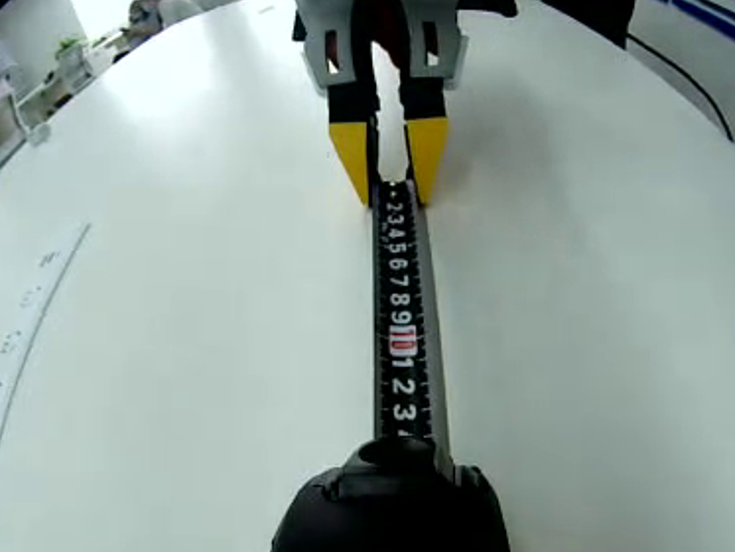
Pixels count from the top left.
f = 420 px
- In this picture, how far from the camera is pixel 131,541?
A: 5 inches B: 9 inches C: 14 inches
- A
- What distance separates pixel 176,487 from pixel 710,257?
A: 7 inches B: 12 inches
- B
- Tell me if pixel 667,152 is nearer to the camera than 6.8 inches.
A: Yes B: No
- B
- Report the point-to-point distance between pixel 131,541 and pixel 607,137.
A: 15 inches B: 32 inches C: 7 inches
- A
